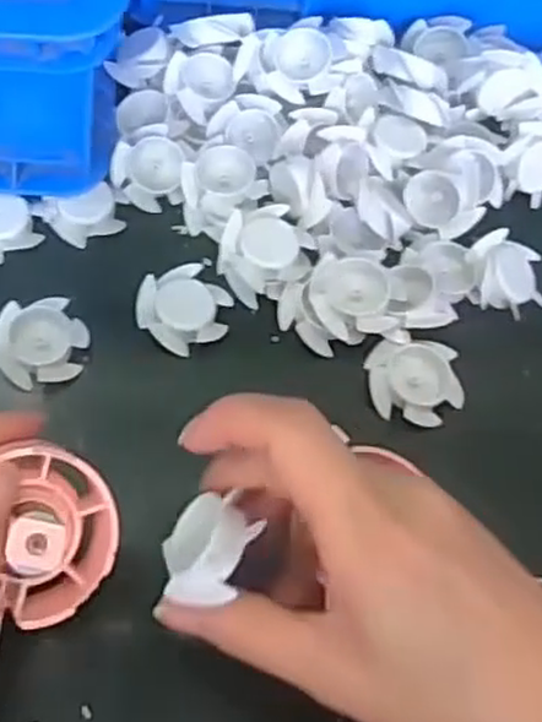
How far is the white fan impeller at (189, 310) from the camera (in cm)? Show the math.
Edges: (135, 307), (232, 307)
Real size: about 4.4 cm
Size in the image = 232 - 135 = 97 px
Focal length: about 830 px
Depth = focal length * real size / size in the image = 830 * 4.4 / 97 = 37.6 cm
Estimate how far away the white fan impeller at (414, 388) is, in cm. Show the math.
Edges: (367, 385), (461, 385)
Real size: about 4.1 cm
Size in the image = 461 - 367 = 94 px
Depth = focal length * real size / size in the image = 830 * 4.1 / 94 = 36.2 cm
